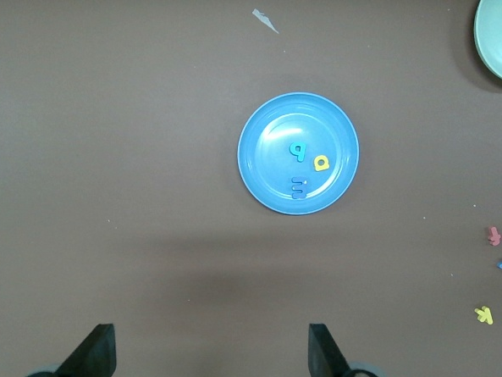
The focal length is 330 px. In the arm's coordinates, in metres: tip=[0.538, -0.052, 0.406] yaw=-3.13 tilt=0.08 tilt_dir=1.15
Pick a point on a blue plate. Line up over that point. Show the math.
Blue plate: pixel (297, 154)
Spot straight below the gripper: (235, 204)
Offset right in the image ≈ 0.105 m
Offset up in the image ≈ 0.084 m
Image right, in the arm's axes = (cos(yaw), sin(yaw)) = (cos(-3.13), sin(-3.13)) = (-1.000, -0.012)
Image up, in the arm's axes = (-sin(yaw), cos(yaw)) = (0.012, -1.000)
Move = offset right * image right + offset up * image up = 0.105 * (-1.000, -0.012) + 0.084 * (0.012, -1.000) = (-0.104, -0.085) m
New position = tip + move = (0.538, -0.052) + (-0.104, -0.085) = (0.434, -0.137) m
Length of the move = sqrt((-0.104)^2 + (-0.085)^2) = 0.134 m
Already lined up (within 0.02 m)? 0.134 >= 0.02, so no
